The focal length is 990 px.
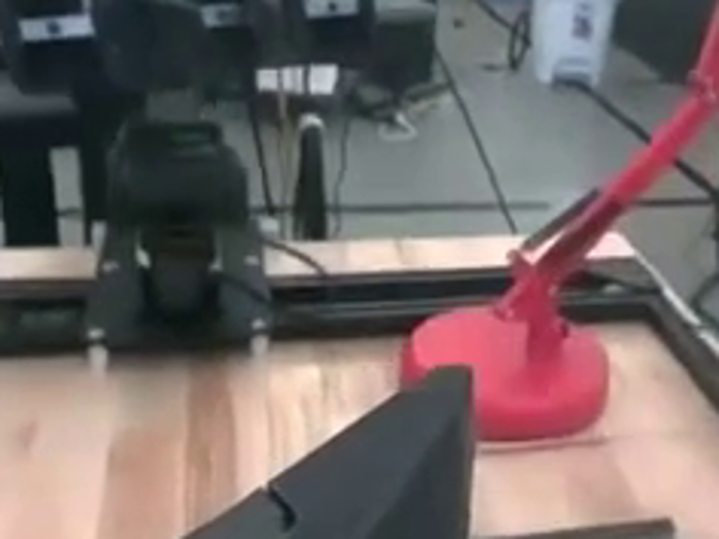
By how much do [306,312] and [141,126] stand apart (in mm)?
194

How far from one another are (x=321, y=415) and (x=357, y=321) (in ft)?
0.389

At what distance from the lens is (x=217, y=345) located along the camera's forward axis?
77.3 cm

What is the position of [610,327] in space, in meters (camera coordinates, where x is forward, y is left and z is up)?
(0.807, -0.209, -0.049)

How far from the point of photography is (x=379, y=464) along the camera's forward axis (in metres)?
0.082

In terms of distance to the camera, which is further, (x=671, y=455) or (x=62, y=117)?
(x=62, y=117)

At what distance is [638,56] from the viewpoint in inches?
212.10

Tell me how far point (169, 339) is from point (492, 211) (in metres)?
3.054

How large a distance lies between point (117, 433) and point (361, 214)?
3005mm

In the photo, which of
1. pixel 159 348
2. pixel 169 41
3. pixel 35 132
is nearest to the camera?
pixel 169 41

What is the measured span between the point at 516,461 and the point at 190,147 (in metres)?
0.303

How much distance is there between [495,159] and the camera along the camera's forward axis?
4.229 meters

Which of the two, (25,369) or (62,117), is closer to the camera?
(25,369)

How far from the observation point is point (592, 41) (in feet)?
17.205

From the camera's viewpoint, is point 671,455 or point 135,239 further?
point 135,239

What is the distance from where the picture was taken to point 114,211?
734 millimetres

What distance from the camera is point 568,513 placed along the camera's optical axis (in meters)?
0.595

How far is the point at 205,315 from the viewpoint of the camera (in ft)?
2.493

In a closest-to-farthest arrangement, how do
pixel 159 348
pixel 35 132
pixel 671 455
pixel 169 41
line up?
pixel 169 41, pixel 671 455, pixel 159 348, pixel 35 132

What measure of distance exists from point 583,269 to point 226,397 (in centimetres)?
33.5

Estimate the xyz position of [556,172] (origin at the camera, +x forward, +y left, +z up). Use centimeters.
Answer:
(413.5, -83.4, 41.3)

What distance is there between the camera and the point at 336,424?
2.235 ft

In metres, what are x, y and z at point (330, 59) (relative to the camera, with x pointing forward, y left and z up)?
(0.567, 0.014, 0.118)
